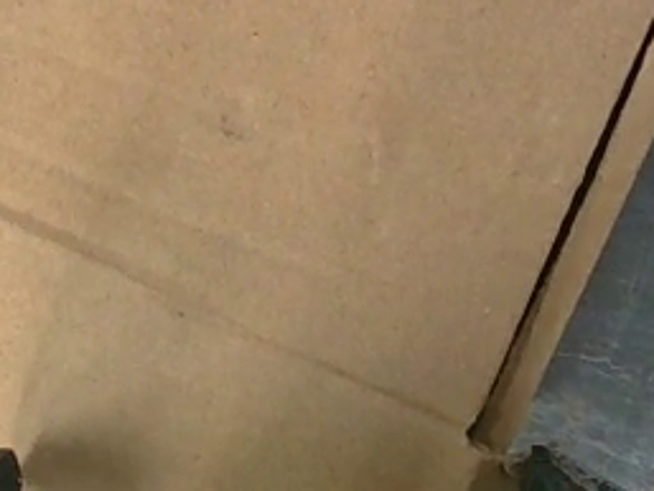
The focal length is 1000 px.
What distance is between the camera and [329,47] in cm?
14.3

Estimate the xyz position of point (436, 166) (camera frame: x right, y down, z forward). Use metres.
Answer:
(0.015, -0.010, 0.138)

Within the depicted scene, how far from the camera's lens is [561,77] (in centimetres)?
13.5

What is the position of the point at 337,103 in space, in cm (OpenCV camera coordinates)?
(0.1, -1.9, 14.2)

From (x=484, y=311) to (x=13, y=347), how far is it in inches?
2.79

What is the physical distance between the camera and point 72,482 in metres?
0.146

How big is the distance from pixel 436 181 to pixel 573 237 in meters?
0.020

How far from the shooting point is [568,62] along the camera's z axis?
0.445 ft

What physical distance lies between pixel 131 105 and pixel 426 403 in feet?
0.200

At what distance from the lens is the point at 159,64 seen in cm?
14.8

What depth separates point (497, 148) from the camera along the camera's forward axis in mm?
136

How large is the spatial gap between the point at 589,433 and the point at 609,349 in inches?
0.64

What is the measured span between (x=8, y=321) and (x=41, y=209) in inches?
0.70

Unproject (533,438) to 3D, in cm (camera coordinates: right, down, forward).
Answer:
(4.0, 3.7, 19.0)

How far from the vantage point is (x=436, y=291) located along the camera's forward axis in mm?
136

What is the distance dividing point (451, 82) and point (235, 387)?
0.169 feet

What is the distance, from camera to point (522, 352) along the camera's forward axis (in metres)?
0.135

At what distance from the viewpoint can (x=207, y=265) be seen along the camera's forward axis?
143 millimetres
